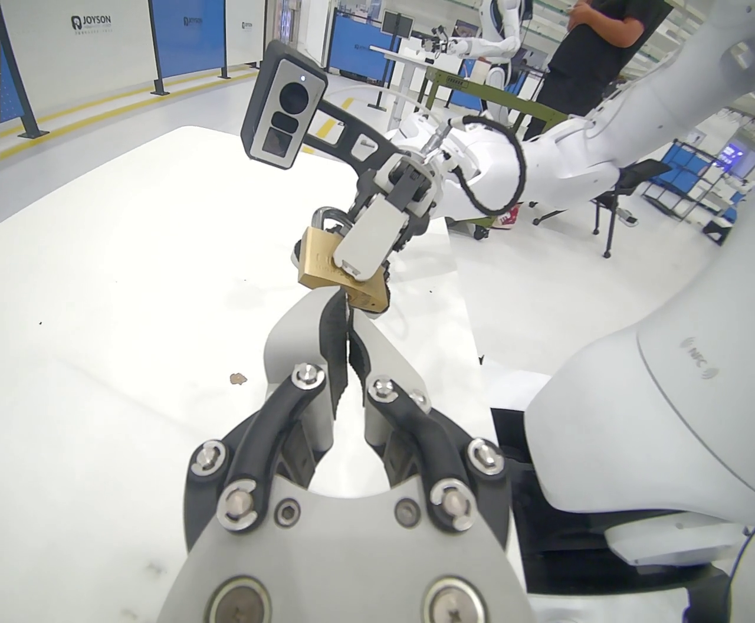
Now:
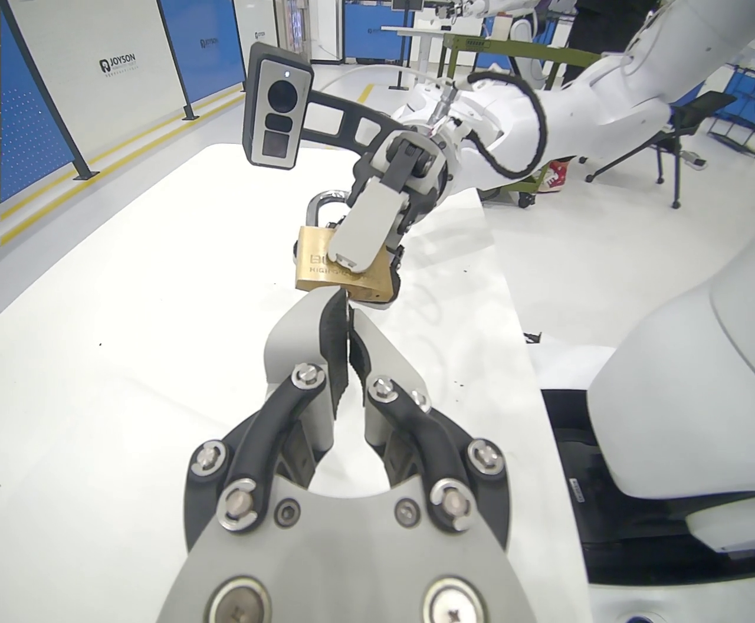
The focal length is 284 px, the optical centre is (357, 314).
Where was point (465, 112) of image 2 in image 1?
[452, 147]
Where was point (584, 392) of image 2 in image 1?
[522, 412]
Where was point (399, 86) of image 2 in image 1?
[377, 105]
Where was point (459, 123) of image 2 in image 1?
[448, 156]
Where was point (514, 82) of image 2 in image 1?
[503, 131]
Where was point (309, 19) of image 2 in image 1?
[299, 21]
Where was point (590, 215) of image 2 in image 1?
[534, 254]
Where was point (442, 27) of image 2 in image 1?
[426, 59]
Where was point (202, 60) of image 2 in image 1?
[182, 37]
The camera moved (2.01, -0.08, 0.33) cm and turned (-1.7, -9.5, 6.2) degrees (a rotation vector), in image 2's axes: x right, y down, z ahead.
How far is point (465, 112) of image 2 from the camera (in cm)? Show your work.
Same point in image 1: (452, 147)
Lens distortion: too large to triangulate
Estimated depth ≈ 25.4 cm
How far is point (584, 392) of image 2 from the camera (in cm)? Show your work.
Same point in image 1: (522, 412)
Lens distortion: too large to triangulate
Estimated depth ≈ 51.6 cm
